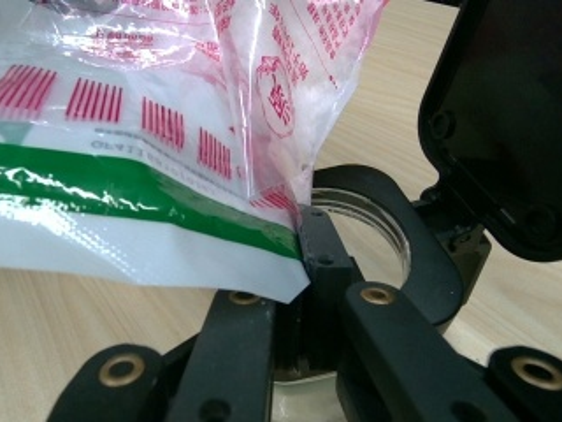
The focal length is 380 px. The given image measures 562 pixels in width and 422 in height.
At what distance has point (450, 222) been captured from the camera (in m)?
0.14

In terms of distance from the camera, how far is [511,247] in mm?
114

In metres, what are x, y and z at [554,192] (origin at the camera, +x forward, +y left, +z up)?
(0.103, -0.071, 0.005)

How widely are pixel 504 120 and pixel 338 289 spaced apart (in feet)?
0.26

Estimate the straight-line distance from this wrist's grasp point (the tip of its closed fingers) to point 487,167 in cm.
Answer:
6.8

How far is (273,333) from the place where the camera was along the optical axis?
63 millimetres

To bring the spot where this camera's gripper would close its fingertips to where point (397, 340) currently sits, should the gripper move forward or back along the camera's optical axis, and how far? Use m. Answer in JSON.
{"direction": "back", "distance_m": 0.051}

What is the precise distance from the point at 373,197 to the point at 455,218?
0.094 ft

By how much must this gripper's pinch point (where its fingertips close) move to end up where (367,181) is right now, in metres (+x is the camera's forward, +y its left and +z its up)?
(0.038, -0.032, 0.018)

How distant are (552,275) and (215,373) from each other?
22.4cm

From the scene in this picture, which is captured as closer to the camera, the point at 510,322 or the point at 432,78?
the point at 432,78

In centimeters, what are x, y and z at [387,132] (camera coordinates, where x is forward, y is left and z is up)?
(31.1, -8.4, 6.3)

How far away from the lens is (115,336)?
0.644 feet

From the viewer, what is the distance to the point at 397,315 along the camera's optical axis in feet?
0.22

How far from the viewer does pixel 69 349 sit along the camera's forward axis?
0.19 metres

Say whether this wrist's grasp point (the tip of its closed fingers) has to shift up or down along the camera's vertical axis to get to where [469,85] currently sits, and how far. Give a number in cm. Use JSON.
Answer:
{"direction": "up", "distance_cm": 4.7}

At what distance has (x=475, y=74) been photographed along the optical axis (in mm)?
125

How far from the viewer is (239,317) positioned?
0.07 meters

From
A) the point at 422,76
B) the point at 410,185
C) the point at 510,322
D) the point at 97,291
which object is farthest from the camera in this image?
the point at 422,76

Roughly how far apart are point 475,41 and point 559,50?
0.03 m

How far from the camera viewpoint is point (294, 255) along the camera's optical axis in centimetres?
8.5

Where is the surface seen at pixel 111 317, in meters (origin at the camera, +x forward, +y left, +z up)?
(0.204, 0.094, -0.059)

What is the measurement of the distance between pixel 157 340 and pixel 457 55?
182 millimetres

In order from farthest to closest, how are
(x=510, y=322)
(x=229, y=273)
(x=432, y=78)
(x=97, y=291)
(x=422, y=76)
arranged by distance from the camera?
(x=422, y=76) > (x=97, y=291) > (x=510, y=322) > (x=432, y=78) > (x=229, y=273)

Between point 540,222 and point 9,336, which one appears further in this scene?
point 9,336

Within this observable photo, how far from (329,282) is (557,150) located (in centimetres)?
7.1
